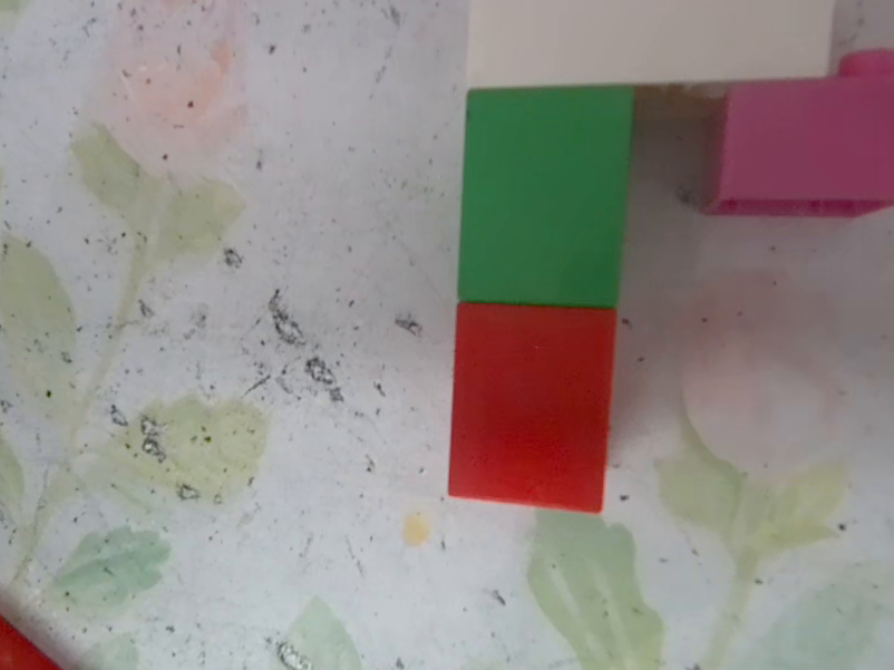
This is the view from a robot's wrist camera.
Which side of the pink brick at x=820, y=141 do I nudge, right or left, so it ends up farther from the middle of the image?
left
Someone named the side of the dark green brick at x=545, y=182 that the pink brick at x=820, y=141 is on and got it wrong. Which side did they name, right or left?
left
